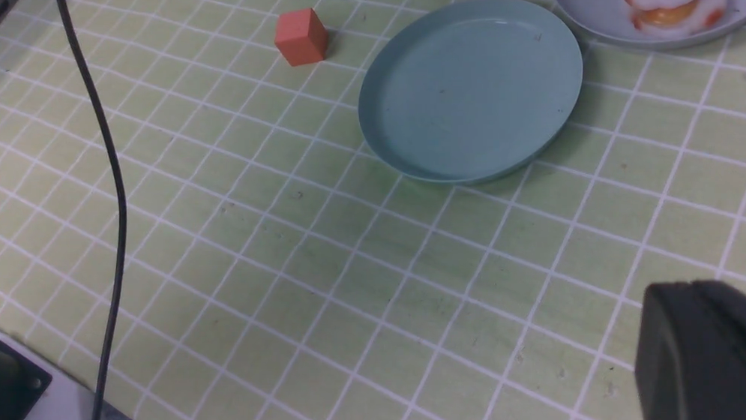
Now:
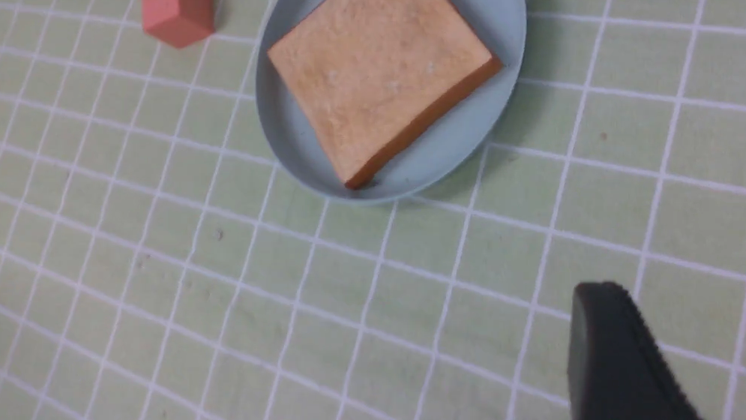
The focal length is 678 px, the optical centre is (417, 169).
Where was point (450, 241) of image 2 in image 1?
[493, 222]
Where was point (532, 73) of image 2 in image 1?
[576, 118]
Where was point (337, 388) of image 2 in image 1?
[378, 314]
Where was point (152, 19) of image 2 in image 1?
[284, 35]
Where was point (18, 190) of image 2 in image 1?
[120, 145]
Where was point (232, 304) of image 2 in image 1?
[297, 248]
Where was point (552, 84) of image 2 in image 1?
[590, 128]
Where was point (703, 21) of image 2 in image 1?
[706, 103]
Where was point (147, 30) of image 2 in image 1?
[276, 43]
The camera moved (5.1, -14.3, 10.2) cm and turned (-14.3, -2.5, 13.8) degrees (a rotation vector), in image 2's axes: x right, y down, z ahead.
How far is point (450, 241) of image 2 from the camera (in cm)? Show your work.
Match in image 1: (493, 222)
Lens distortion: small
Without the rotation = (493, 222) rotated by (14.3, 2.5, -13.8) degrees = (514, 29)
Shift in y = 29 - 241 = -212 px
Pixels from centre = 29 - 169 = -140 px
Depth = (focal length × move down - pixels from centre × move ahead) / shift = (678 × (-14.3) - (-140) × 10.2) / (-212) = (-9695.4 - (-1428)) / (-212) = -8267.4 / (-212) = 39.0 cm
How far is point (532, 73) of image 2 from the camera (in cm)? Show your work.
Match in image 1: (576, 118)
Lens distortion: small
Without the rotation = (576, 118) rotated by (14.3, 2.5, -13.8) degrees = (579, -103)
Shift in y = -103 - 73 = -176 px
Pixels from centre = -103 - 169 = -272 px
Depth = (focal length × move down - pixels from centre × move ahead) / shift = (678 × (-14.3) - (-272) × 10.2) / (-176) = (-9695.4 - (-2774.4)) / (-176) = -6921 / (-176) = 39.3 cm
